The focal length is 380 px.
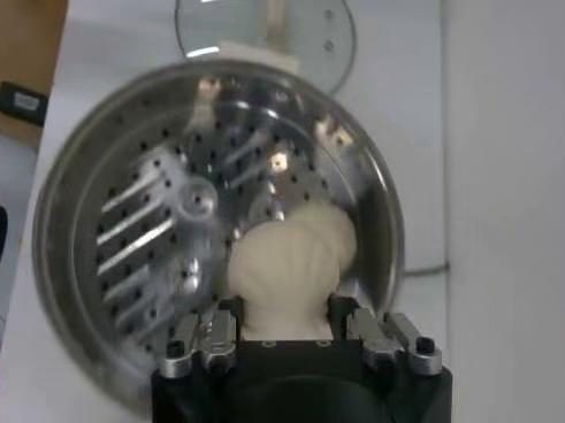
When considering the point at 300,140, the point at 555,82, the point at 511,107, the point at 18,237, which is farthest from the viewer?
the point at 18,237

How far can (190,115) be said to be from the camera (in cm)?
38.0

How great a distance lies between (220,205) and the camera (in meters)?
0.373

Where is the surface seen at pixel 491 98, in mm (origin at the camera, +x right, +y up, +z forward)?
(286, 155, 528)

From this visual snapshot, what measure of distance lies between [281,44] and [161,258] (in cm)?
36.7

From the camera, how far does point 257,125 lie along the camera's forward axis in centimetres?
39.1

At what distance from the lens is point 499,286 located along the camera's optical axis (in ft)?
1.570

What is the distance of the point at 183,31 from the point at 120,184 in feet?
1.035

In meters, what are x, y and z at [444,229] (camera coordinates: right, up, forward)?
(0.248, -0.028, 0.588)

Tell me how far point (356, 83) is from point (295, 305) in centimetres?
47.7

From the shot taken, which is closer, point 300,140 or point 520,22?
point 300,140

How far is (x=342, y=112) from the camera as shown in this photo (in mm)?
351

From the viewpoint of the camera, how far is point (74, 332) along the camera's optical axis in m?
0.271

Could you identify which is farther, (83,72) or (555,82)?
(83,72)

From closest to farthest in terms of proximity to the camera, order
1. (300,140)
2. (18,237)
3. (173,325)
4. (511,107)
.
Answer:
(173,325)
(300,140)
(511,107)
(18,237)

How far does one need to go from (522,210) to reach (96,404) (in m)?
0.563

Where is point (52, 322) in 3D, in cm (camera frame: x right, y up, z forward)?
(-16.2, -7.8, 25.7)

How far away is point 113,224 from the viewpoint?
35.0 cm

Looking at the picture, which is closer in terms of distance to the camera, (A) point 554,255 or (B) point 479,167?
(A) point 554,255

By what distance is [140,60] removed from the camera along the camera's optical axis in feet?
1.782

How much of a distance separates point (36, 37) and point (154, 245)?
1.296m

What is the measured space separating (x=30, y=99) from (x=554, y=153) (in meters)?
1.363

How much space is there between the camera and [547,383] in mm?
403
